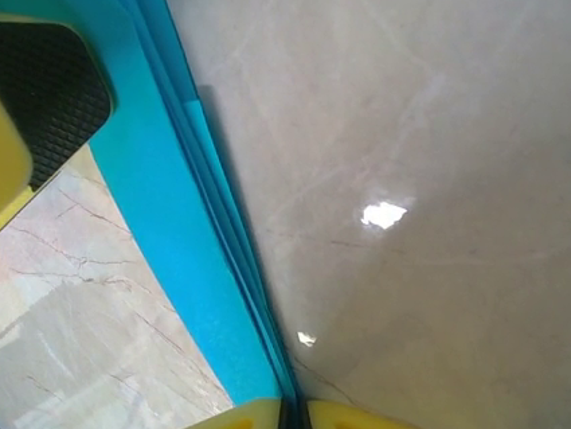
Q1. the depth at the point at <144, 184>? Roughly is fine.
A1. The point at <144, 184> sits about 0.09 meters away.

Q2. So how far away from us is the point at <114, 199> in this picture? Roughly is fine.
A2. The point at <114, 199> sits about 0.10 meters away.

Q3. Let me check the distance from the point at <114, 199> to the point at <328, 386>. Roughly is fine.
A3. Close to 0.05 meters.

Q4. Please tell me the depth of the point at <328, 386> as seen from the camera. Roughly is fine.
A4. I'd say 0.09 meters.

Q5. Can you tell how far the point at <570, 270> is from the camera? Roughly is fine.
A5. The depth is 0.05 meters.

Q6. what is distance of the point at <281, 336> to the camera
Roughly is fine.
A6. Maybe 0.09 meters.

